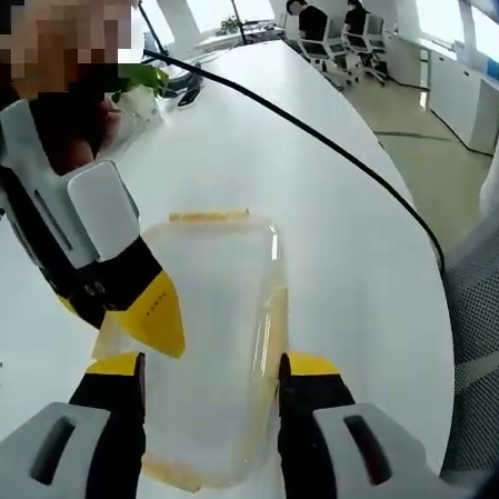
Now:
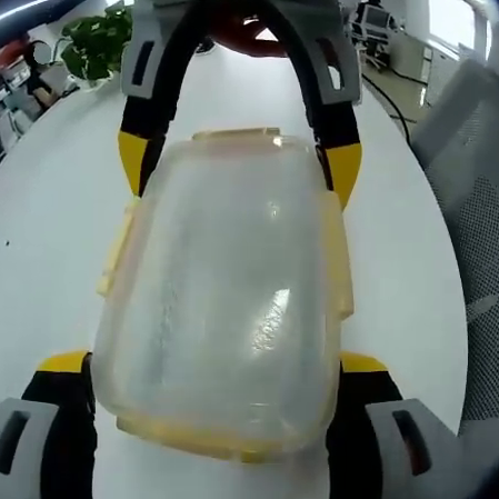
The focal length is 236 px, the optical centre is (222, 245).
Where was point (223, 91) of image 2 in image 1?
[200, 189]
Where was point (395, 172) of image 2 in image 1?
[411, 349]
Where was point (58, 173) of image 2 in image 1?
[38, 292]
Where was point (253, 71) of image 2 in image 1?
[240, 142]
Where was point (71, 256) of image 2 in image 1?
hidden
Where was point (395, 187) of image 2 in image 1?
[403, 377]
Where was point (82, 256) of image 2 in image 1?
hidden
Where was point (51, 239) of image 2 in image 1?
[43, 384]
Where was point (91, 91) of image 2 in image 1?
hidden
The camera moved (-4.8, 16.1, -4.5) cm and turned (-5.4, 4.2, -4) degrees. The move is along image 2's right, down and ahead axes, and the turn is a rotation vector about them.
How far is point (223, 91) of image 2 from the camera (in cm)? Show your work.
Same point in image 1: (200, 189)
Lens distortion: too large to triangulate
Estimated depth ~ 35.0 cm
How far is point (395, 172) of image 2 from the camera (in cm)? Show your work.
Same point in image 1: (411, 349)
Lens distortion: too large to triangulate
Estimated depth ~ 19.7 cm
